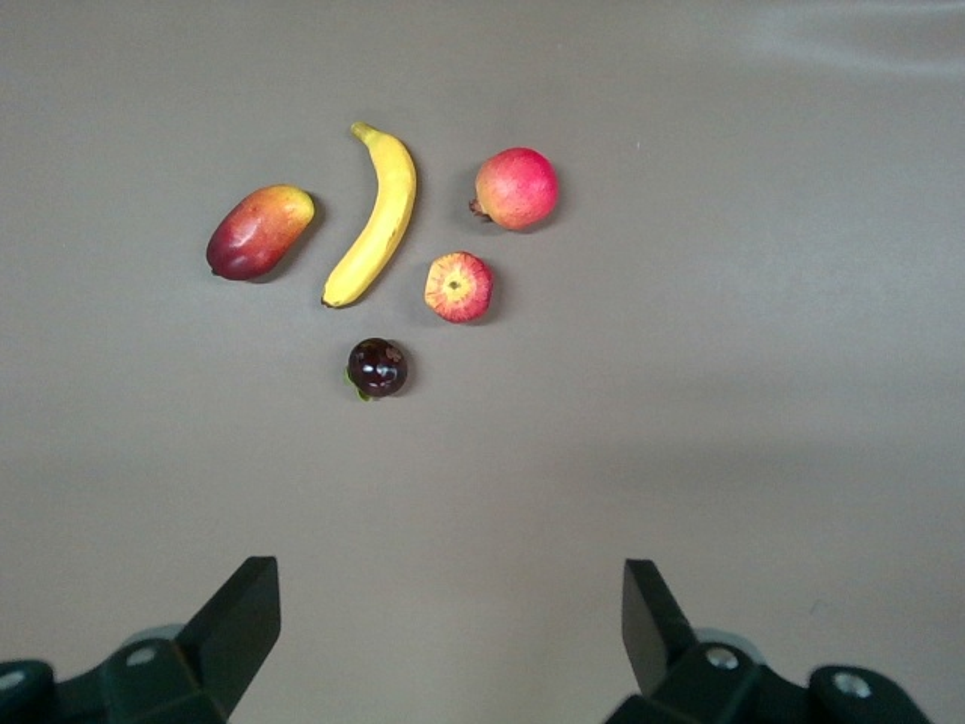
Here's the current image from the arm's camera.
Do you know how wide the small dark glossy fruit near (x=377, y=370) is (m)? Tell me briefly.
roughly 0.060 meters
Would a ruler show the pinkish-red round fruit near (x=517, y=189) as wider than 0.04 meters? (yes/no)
Yes
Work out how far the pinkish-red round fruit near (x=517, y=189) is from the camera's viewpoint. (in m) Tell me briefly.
Depth: 0.539 meters.
